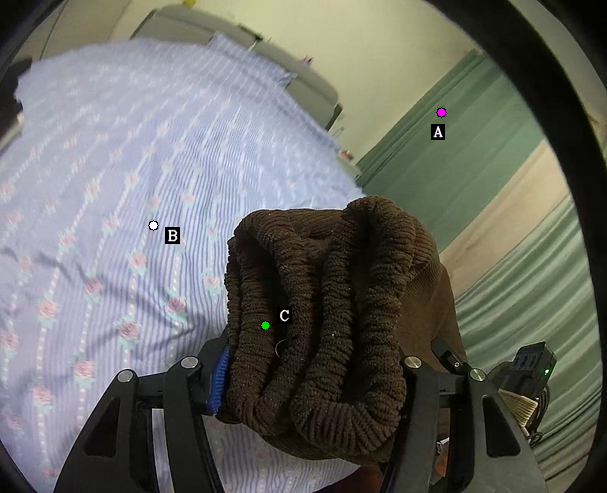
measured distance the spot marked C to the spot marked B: 0.25 m
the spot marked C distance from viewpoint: 0.09 m
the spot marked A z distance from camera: 1.53 m
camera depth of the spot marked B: 0.26 m
